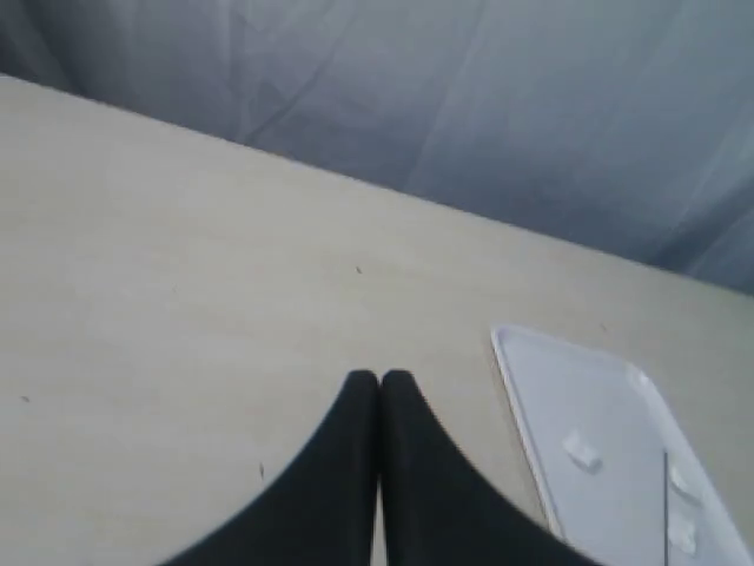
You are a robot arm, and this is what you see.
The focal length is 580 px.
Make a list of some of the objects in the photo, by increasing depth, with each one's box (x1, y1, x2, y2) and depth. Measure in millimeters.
1. small white object: [667, 512, 697, 557]; 477 mm
2. small white object: [562, 429, 602, 474]; 497 mm
3. white plastic tray: [492, 325, 753, 566]; 498 mm
4. small white object: [669, 462, 701, 505]; 522 mm
5. gray curtain: [0, 0, 754, 292]; 864 mm

